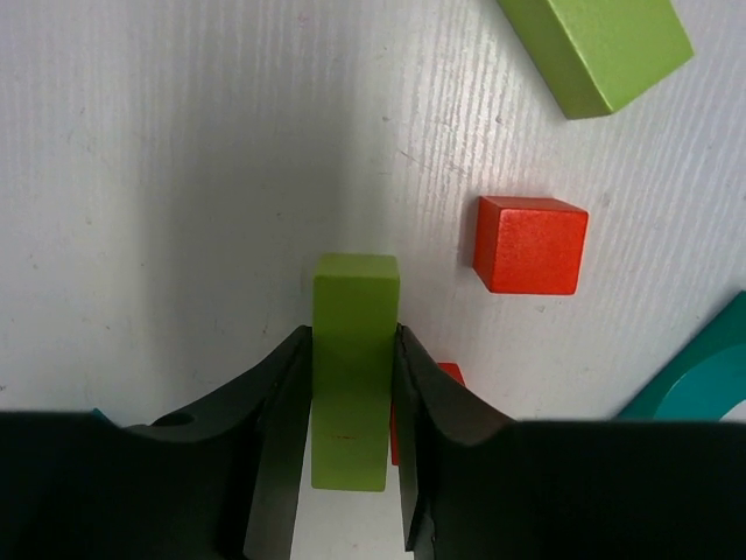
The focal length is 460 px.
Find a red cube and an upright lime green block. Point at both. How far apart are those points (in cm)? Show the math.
Red cube: pixel (530, 244), depth ≈ 12.7 cm
Upright lime green block: pixel (356, 287), depth ≈ 12.8 cm
Gap across the image ≈ 5.0 cm
Depth gap = 12.8 − 12.7 = 0.1 cm
Distance = √(gap across the image² + depth gap²) = √(5.0² + 0.1²) = 5.0 cm
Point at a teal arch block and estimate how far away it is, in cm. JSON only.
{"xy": [699, 373], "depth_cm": 15.6}
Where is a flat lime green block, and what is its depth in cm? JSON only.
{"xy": [593, 47], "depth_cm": 11.1}
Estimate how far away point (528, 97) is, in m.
0.137
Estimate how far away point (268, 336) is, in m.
0.160
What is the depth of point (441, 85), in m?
0.136
